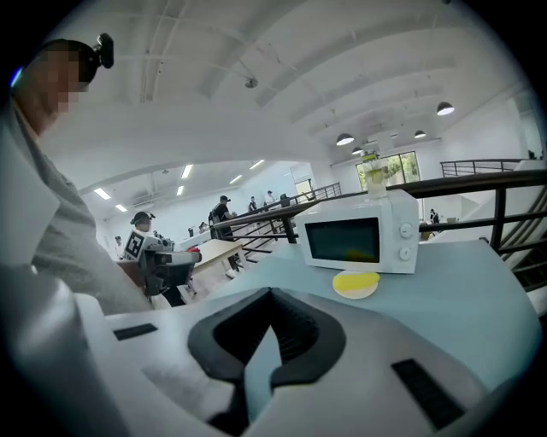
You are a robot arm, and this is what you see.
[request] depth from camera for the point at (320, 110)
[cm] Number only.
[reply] 318.5
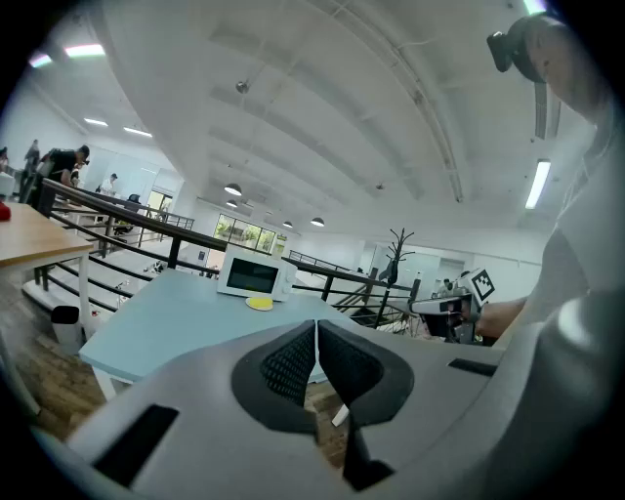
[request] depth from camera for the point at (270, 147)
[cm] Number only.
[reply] 359.6
